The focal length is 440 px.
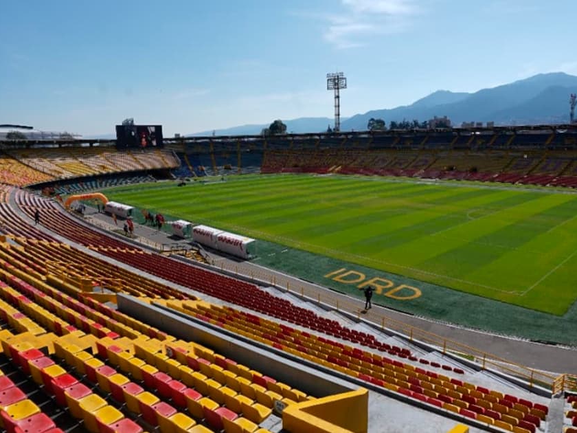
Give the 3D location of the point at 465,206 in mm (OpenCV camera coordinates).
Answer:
(19388, -1085, 46480)

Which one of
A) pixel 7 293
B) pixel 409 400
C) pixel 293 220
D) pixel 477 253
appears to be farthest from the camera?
pixel 293 220

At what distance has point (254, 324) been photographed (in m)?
15.8

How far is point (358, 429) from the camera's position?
8483 millimetres

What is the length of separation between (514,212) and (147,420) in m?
43.5

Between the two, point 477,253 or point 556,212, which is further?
point 556,212

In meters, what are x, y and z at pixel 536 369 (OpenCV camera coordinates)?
(9.02, 5.55, 15.22)

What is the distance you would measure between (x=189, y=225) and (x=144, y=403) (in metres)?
31.3

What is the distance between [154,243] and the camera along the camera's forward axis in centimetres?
3662

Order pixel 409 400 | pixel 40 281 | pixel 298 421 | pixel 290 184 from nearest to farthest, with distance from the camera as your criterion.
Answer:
pixel 298 421 < pixel 409 400 < pixel 40 281 < pixel 290 184

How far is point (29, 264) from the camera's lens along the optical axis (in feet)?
64.3

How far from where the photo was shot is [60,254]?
24.6 meters

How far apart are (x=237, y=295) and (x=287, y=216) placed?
24411 mm

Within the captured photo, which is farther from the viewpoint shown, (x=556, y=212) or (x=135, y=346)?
(x=556, y=212)

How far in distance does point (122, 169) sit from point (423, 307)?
7248 centimetres

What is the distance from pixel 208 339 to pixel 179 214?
37.3 metres

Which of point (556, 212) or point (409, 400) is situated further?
point (556, 212)

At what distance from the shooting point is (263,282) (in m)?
24.8

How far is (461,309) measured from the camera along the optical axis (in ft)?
68.5

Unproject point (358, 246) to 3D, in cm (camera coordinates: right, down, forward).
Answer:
(528, 225, 3251)

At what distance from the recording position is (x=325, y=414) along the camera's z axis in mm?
7944

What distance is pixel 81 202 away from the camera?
2208 inches

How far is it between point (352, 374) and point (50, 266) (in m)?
15.4
